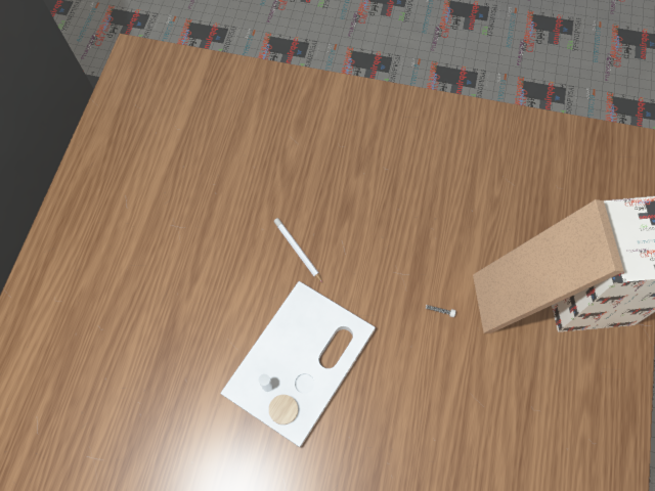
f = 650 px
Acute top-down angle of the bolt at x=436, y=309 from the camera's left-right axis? Approximately 15°.
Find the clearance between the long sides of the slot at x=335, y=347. Approximately 2 cm.
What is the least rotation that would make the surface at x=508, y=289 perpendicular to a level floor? Approximately 24°.
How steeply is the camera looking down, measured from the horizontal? Approximately 67°.
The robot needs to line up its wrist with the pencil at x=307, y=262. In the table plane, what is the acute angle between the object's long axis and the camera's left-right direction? Approximately 55°.
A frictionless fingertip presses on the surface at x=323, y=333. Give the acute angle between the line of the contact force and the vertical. Approximately 1°.
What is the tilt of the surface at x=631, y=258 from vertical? Approximately 90°.
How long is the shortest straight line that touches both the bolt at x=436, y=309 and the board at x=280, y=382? Approximately 7 cm.
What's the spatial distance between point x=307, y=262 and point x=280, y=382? Approximately 16 cm.
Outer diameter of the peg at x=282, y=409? Approximately 3 cm.
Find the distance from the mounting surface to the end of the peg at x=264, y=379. Approximately 4 cm.
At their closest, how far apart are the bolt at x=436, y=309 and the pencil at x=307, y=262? Approximately 13 cm.
